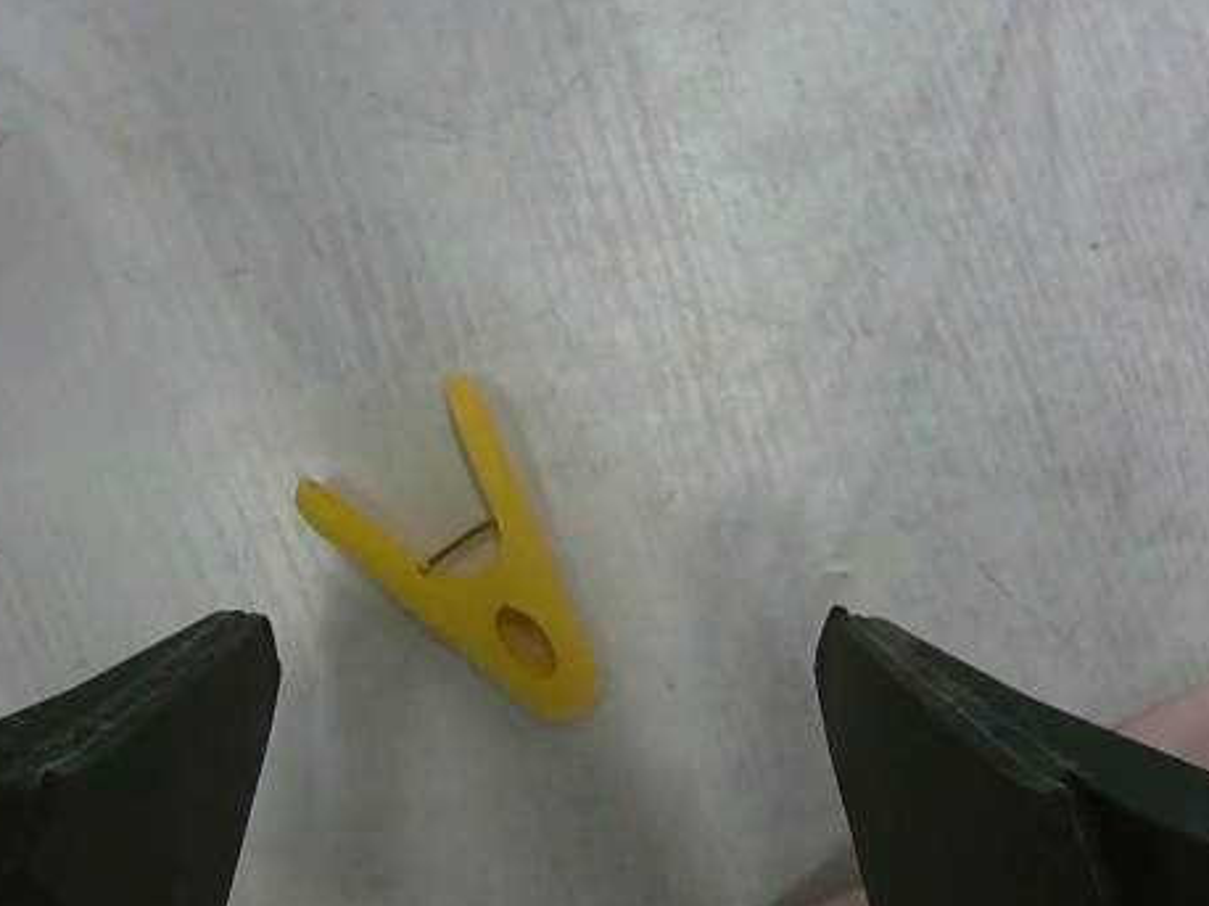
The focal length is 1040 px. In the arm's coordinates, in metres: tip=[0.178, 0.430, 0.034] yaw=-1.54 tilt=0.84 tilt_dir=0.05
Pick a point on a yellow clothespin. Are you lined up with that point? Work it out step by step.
Yellow clothespin: at (508, 619)
Where the gripper would land if lowered vertically: (529, 603)
Gap right in the image ≈ -0.004 m
Gap up in the image ≈ -0.003 m
Image right, in the arm's axes = (cos(yaw), sin(yaw)) = (cos(-1.54), sin(-1.54)) = (0.031, -1.000)
Image up, in the arm's axes = (-sin(yaw), cos(yaw)) = (1.000, 0.031)
Move = gap right · image right + gap up · image up = -0.004 · (0.031, -1.000) + (-0.003) · (1.000, 0.031) = (-0.003, 0.004) m
Goal = tip + move = (0.178, 0.430) + (-0.003, 0.004) = (0.175, 0.434) m
Length of the move = √((-0.003)² + 0.004²) = 0.005 m
Lined up (within 0.02 m)? 0.005 < 0.02, so yes
